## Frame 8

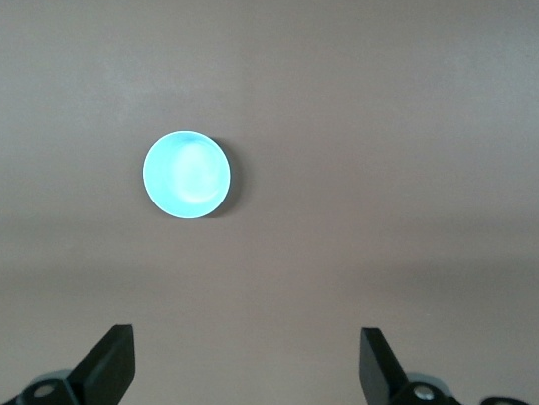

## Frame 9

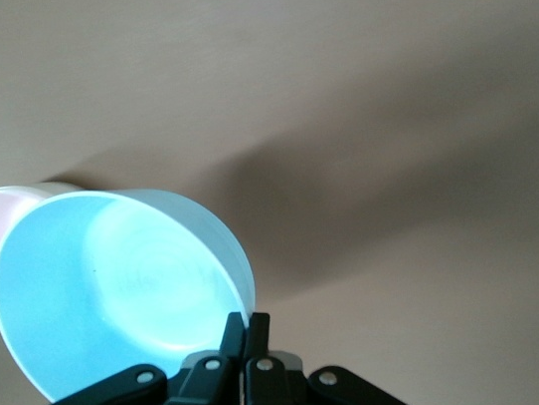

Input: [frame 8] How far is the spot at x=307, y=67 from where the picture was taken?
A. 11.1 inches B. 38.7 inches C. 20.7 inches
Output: C
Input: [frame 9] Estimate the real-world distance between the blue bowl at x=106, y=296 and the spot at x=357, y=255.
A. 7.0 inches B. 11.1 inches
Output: A
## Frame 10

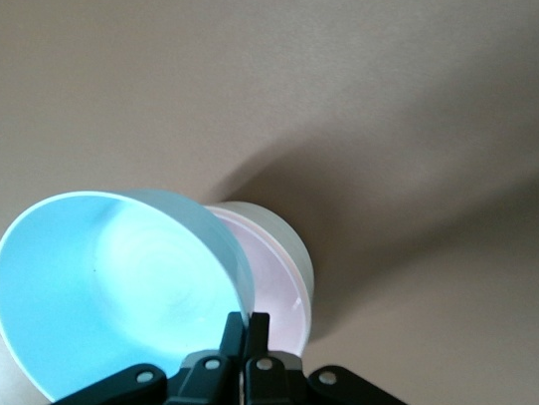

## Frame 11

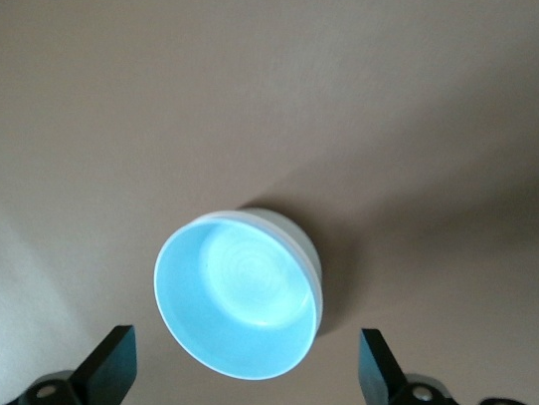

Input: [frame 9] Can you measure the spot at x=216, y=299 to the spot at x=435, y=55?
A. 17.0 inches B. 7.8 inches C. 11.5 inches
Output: B
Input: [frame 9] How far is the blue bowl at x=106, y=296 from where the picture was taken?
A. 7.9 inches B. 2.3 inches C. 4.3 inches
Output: A
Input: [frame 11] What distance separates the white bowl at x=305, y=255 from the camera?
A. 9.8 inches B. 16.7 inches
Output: A
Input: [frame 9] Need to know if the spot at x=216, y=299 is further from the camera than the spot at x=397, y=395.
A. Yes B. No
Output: B
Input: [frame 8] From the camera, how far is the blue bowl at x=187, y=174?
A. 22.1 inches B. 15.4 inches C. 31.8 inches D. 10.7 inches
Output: A
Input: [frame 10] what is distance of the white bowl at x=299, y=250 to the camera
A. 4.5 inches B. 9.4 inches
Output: B
